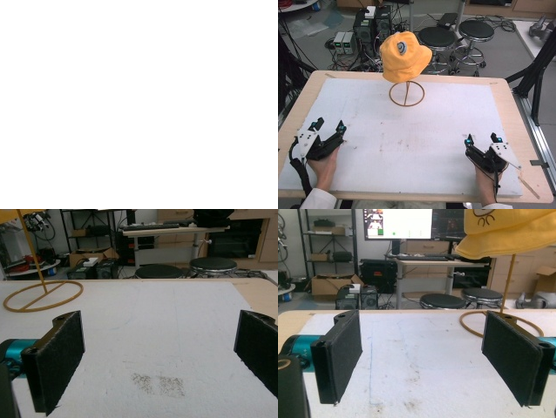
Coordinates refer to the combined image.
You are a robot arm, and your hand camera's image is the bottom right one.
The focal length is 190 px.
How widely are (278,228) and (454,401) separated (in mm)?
3066

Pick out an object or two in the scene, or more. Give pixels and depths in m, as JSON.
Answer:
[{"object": "hat", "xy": [523, 231], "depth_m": 0.272}]

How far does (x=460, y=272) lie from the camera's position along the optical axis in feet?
9.375

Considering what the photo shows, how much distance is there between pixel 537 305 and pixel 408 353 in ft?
7.882

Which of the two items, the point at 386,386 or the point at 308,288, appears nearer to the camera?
the point at 386,386

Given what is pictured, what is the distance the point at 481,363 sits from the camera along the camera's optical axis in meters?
0.278

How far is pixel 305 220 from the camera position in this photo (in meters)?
2.600

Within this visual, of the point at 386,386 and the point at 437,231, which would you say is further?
the point at 437,231

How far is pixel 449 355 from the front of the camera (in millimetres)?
291

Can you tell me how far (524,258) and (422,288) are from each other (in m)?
1.765

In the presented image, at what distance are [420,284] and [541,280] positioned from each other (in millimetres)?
1893

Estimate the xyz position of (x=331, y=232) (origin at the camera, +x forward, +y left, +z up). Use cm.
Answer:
(256.6, 120.7, 113.3)

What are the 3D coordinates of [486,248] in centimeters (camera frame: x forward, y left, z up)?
(29.8, -10.7, 10.0)

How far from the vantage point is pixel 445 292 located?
6.947 ft

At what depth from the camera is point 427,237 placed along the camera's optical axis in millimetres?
1744

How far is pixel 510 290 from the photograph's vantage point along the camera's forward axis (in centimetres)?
296.4

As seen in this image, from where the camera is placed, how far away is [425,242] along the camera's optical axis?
2.490 meters
